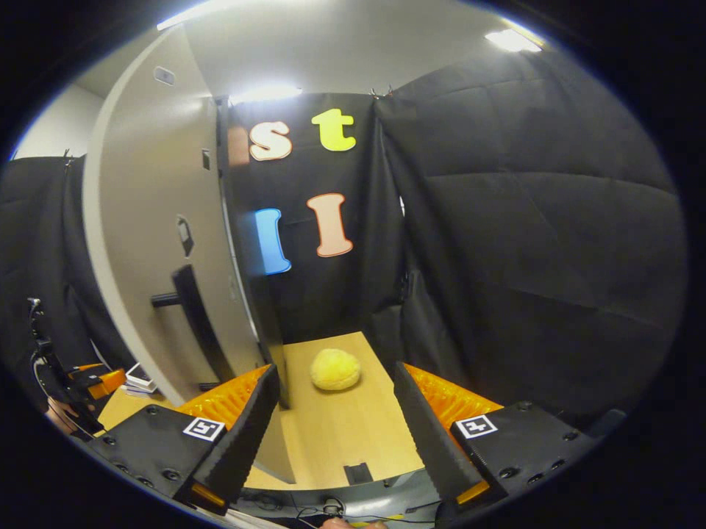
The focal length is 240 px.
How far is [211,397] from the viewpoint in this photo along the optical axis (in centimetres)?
8.4

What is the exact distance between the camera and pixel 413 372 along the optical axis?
0.126m

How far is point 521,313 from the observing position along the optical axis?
517mm

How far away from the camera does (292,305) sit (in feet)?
3.175

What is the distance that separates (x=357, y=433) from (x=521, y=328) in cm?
56.3

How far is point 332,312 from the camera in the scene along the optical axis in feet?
3.451

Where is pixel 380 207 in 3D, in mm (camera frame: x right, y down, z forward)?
(123, -282, 992)

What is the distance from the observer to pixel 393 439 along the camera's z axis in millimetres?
441

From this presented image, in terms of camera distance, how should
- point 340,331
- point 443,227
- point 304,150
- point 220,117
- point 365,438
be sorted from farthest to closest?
1. point 340,331
2. point 304,150
3. point 443,227
4. point 365,438
5. point 220,117

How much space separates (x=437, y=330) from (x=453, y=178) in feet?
2.137

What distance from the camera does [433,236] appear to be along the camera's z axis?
2.651ft

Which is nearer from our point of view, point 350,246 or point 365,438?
point 365,438

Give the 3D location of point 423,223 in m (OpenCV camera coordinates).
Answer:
(0.267, -0.173, 0.837)

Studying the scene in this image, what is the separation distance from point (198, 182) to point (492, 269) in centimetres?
71.8

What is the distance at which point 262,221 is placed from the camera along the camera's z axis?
0.847 metres

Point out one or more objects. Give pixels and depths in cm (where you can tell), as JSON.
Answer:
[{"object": "door", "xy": [157, 242]}, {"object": "table", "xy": [342, 433], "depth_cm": 48.3}, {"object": "yellow fuzzy ball", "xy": [334, 368], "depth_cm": 65.3}]

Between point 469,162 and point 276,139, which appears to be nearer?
point 469,162

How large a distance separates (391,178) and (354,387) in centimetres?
93.8
